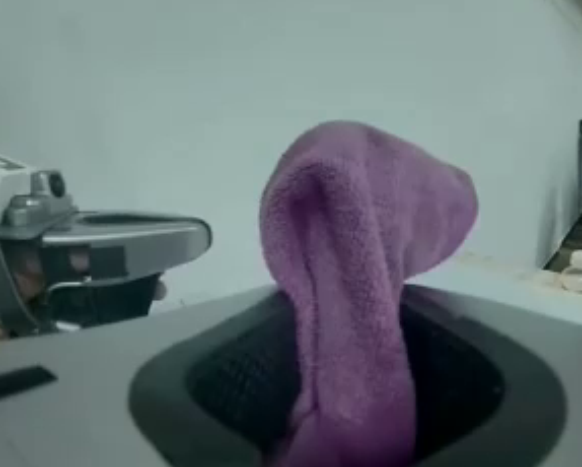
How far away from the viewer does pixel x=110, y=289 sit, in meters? Its depth is about 0.211 meters.
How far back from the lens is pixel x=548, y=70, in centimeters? That's 143.2 centimeters.
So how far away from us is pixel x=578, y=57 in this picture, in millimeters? 1855 millimeters from the camera.
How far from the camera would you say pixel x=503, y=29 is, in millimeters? It's 1035 millimeters away.
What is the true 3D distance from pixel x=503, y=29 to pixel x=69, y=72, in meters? Estimated: 1.706 meters.
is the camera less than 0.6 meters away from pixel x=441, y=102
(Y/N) N
